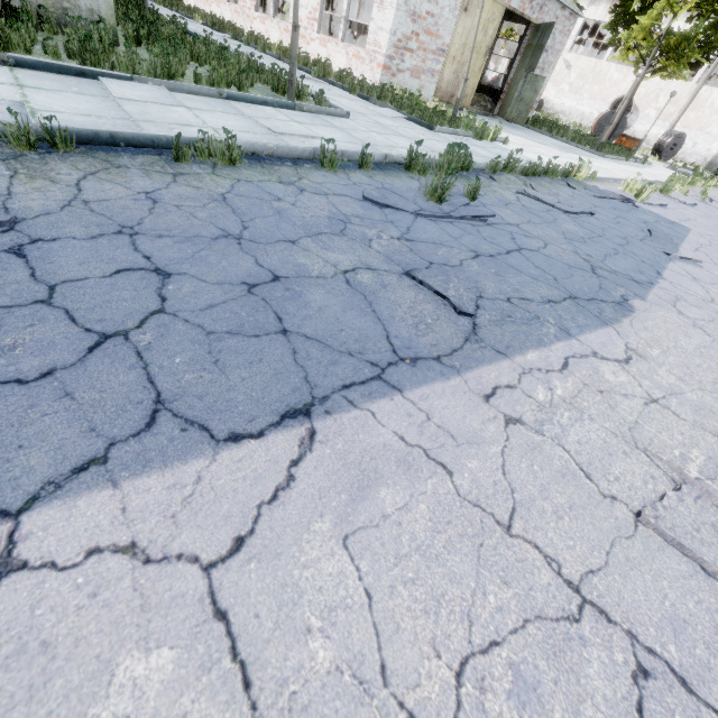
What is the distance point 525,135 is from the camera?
651 inches

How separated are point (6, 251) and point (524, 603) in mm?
3293

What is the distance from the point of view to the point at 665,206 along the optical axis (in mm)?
10328

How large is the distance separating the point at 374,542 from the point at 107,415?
125 centimetres

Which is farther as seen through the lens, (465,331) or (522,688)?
(465,331)

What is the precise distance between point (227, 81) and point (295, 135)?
3092 millimetres

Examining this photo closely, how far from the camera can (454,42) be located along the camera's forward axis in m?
15.5

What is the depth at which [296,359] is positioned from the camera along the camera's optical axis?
2088 mm

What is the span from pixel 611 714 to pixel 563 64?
52.0 m

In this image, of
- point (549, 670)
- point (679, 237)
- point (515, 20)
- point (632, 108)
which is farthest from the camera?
point (632, 108)

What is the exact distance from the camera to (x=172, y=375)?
179cm

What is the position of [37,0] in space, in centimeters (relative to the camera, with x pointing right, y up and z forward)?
(-632, 705, 706)

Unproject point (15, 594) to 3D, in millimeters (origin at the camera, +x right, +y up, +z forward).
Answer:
(-1023, -699, 1068)

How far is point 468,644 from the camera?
1.25 m

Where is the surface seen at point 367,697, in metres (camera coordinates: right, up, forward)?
(0.03, -1.02, 1.09)

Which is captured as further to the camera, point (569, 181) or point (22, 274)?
point (569, 181)

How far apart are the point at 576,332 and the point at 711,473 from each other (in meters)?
1.39

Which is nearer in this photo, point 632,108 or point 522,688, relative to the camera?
point 522,688

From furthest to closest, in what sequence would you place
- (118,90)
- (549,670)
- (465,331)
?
(118,90)
(465,331)
(549,670)

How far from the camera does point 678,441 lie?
2385 mm

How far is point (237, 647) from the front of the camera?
1.10 meters

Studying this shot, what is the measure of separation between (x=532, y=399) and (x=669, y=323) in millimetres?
2613

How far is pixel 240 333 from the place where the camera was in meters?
2.13
